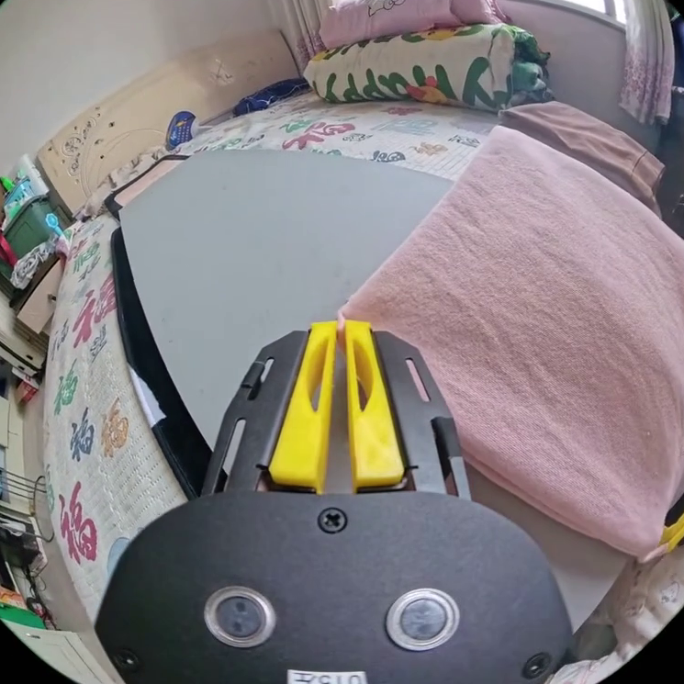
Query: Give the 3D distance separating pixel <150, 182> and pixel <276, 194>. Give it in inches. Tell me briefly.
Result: Measured in 3D, the distance from pixel <150, 182> to pixel <276, 194> is 41.9in.
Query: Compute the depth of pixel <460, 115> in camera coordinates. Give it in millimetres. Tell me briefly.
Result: The depth of pixel <460, 115> is 570mm.
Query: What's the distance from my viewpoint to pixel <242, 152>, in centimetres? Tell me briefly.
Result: In camera coordinates, pixel <242, 152> has a depth of 66.8cm.
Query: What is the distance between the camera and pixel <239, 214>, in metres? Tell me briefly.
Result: The distance from the camera to pixel <239, 214> is 0.423m.
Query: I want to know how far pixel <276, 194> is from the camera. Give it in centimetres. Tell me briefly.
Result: Seen from the camera, pixel <276, 194> lies at a depth of 43.1cm.
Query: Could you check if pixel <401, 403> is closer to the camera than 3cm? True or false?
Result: false
